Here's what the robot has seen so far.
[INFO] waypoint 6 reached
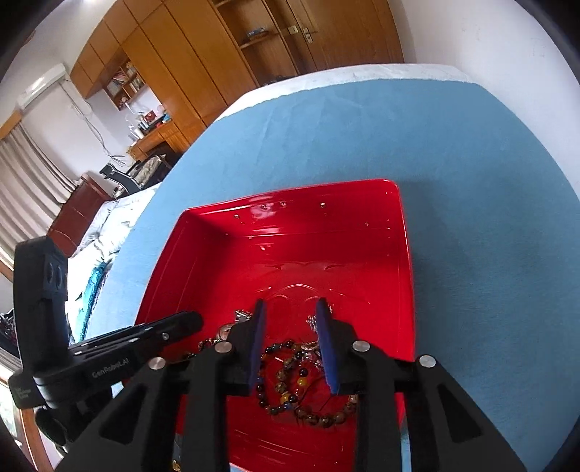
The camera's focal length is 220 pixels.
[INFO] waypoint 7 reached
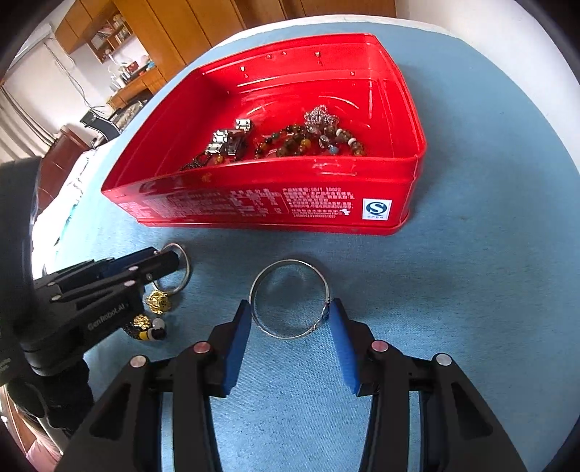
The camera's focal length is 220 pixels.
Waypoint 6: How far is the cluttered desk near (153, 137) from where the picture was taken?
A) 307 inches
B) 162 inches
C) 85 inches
C) 85 inches

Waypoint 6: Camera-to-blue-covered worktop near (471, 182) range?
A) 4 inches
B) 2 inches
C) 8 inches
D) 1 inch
C) 8 inches

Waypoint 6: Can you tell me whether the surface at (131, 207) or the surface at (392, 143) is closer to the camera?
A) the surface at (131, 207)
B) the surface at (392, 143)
B) the surface at (392, 143)

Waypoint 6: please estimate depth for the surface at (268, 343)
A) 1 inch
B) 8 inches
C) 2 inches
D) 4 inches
B) 8 inches

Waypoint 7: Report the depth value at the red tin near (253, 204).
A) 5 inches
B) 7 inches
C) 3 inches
A) 5 inches

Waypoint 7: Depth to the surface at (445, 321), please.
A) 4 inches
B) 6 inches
A) 4 inches

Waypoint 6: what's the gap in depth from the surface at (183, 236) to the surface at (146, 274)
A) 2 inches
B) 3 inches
B) 3 inches

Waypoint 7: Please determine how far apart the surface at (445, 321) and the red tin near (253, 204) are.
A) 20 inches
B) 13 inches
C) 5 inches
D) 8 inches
C) 5 inches

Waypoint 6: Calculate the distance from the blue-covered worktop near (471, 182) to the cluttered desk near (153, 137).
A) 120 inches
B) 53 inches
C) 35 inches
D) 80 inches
A) 120 inches

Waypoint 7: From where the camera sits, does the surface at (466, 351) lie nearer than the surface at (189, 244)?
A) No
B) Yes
B) Yes

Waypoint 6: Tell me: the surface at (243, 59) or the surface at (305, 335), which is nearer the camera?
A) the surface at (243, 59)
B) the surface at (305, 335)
B) the surface at (305, 335)

